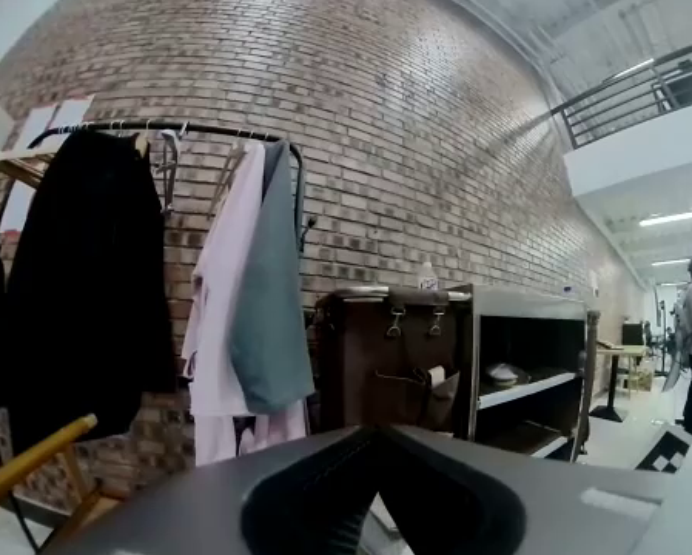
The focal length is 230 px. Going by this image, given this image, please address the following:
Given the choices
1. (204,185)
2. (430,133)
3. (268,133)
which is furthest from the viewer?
(430,133)

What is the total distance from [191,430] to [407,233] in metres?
1.147

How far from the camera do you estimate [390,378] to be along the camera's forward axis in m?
0.425

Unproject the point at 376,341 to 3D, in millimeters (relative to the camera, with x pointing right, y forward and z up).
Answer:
(63, 467, -133)

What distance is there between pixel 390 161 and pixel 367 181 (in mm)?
188

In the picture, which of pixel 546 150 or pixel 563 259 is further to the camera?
pixel 546 150

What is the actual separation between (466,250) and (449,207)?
9.77 inches

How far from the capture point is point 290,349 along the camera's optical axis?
1.210 ft

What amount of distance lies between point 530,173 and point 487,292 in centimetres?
190.2

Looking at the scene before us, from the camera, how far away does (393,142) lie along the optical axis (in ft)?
3.598

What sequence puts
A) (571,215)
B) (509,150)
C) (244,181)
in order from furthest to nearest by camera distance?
(571,215) > (509,150) > (244,181)

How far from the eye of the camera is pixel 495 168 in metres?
1.392

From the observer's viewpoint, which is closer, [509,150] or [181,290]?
[181,290]

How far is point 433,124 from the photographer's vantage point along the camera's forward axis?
123.6 cm

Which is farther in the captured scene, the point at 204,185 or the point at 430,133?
the point at 430,133

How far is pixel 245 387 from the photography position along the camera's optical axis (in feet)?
1.055

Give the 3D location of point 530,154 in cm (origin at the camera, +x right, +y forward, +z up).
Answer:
(163.8, 167.1, 120.9)

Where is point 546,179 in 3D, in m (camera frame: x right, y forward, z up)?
(1.860, 1.714, 1.026)

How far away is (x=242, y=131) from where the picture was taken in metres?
0.638

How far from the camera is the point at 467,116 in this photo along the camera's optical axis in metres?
1.389

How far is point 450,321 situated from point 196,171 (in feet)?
3.226

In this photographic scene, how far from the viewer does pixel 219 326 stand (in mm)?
334

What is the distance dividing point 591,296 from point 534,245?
157.4 cm
